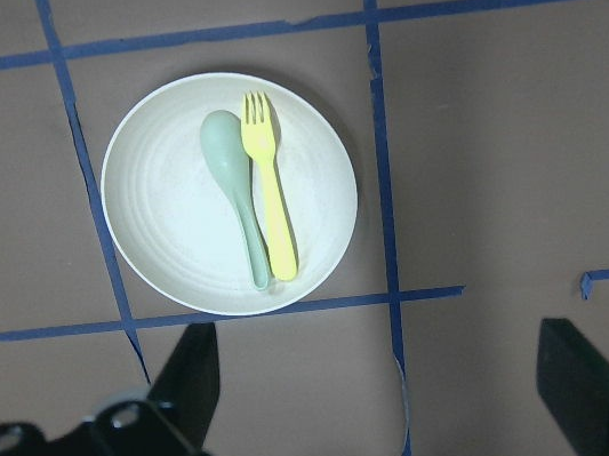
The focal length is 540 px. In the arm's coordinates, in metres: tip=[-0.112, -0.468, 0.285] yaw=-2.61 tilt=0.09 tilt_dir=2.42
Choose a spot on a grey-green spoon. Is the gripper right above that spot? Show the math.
Grey-green spoon: pixel (229, 162)
Going straight down, the gripper lands at: (349, 151)
Gap right in the image ≈ -0.094 m
Gap up in the image ≈ -0.003 m
Image right, in the arm's axes = (cos(yaw), sin(yaw)) = (cos(-2.61), sin(-2.61)) = (-0.862, -0.507)
Image up, in the arm's axes = (-sin(yaw), cos(yaw)) = (0.507, -0.862)
Move = gap right × image right + gap up × image up = -0.094 × (-0.862, -0.507) + (-0.003) × (0.507, -0.862) = (0.080, 0.050) m
Goal = tip + move = (-0.112, -0.468) + (0.080, 0.050) = (-0.032, -0.418) m
Distance to move = √(0.080² + 0.050²) = 0.094 m
Lined up (within 0.02 m)? 0.094 ≥ 0.02, so no
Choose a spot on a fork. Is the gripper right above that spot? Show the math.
Fork: pixel (256, 127)
Going straight down, the gripper lands at: (349, 151)
Gap right in the image ≈ -0.070 m
Gap up in the image ≈ 0.025 m
Image right, in the arm's axes = (cos(yaw), sin(yaw)) = (cos(-2.61), sin(-2.61)) = (-0.862, -0.507)
Image up, in the arm's axes = (-sin(yaw), cos(yaw)) = (0.507, -0.862)
Move = gap right × image right + gap up × image up = -0.070 × (-0.862, -0.507) + 0.025 × (0.507, -0.862) = (0.073, 0.014) m
Goal = tip + move = (-0.112, -0.468) + (0.073, 0.014) = (-0.039, -0.454) m
Distance to move = √(0.073² + 0.014²) = 0.074 m
Lined up (within 0.02 m)? 0.074 ≥ 0.02, so no
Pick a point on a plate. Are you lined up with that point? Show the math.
Plate: pixel (170, 218)
Going straight down, the gripper lands at: (349, 151)
Gap right in the image ≈ -0.151 m
Gap up in the image ≈ -0.053 m
Image right, in the arm's axes = (cos(yaw), sin(yaw)) = (cos(-2.61), sin(-2.61)) = (-0.862, -0.507)
Image up, in the arm's axes = (-sin(yaw), cos(yaw)) = (0.507, -0.862)
Move = gap right × image right + gap up × image up = -0.151 × (-0.862, -0.507) + (-0.053) × (0.507, -0.862) = (0.103, 0.122) m
Goal = tip + move = (-0.112, -0.468) + (0.103, 0.122) = (-0.009, -0.346) m
Distance to move = √(0.103² + 0.122²) = 0.160 m
Lined up (within 0.02 m)? 0.160 ≥ 0.02, so no
